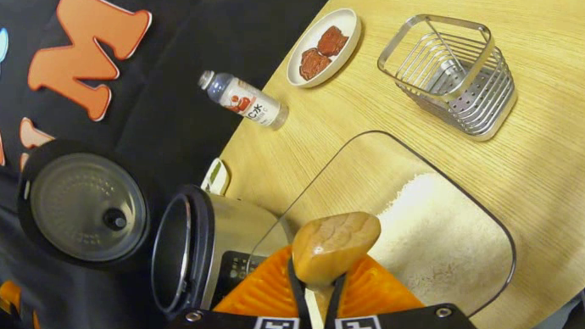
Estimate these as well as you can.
- less depth (the surface at <124, 125> vs the surface at <436, 189>): the surface at <436, 189>
- less depth (the surface at <130, 152> vs the surface at <333, 111>): the surface at <333, 111>
- additional distance the surface at <181, 142> beyond the surface at <360, 188>: 44.8 centimetres
- camera depth of the surface at <274, 71>: 71.6 centimetres
- Euclidean the surface at <124, 125>–the surface at <360, 188>: 69.2 centimetres
